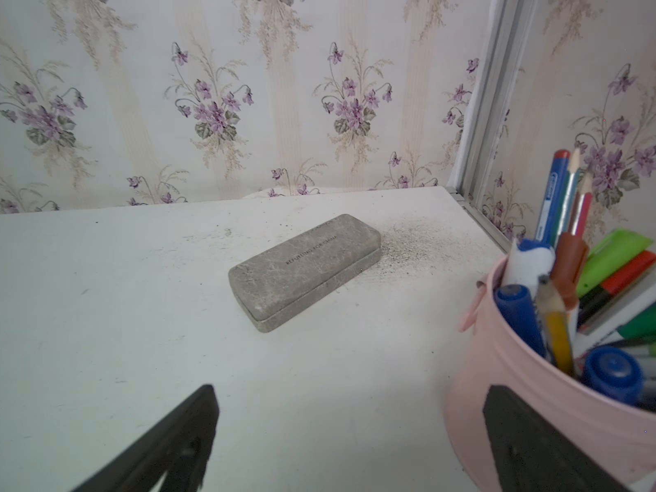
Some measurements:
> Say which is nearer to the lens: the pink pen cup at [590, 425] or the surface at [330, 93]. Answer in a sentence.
Of the pink pen cup at [590, 425] and the surface at [330, 93], nearest the camera position is the pink pen cup at [590, 425].
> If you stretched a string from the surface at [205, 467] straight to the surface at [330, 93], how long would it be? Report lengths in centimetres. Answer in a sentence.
The actual distance between the surface at [205, 467] and the surface at [330, 93] is close to 47.4cm.
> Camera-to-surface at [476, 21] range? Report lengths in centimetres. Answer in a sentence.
Judging by eye, the surface at [476, 21] is 41.6cm from the camera.
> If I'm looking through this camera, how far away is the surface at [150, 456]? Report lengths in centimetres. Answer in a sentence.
The surface at [150, 456] has a depth from the camera of 7.3cm.
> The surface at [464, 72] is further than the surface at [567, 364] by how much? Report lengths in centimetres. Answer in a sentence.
Relative to the surface at [567, 364], the surface at [464, 72] is further back by 33.5cm.
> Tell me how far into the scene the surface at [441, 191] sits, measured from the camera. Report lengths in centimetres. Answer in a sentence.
The range from the camera to the surface at [441, 191] is 47.4cm.
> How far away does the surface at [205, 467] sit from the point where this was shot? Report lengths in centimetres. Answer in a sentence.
From where the picture was taken, the surface at [205, 467] is about 9.5cm away.
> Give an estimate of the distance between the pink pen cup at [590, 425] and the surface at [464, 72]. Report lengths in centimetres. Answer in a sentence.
The real-world distance between the pink pen cup at [590, 425] and the surface at [464, 72] is approximately 50.5cm.
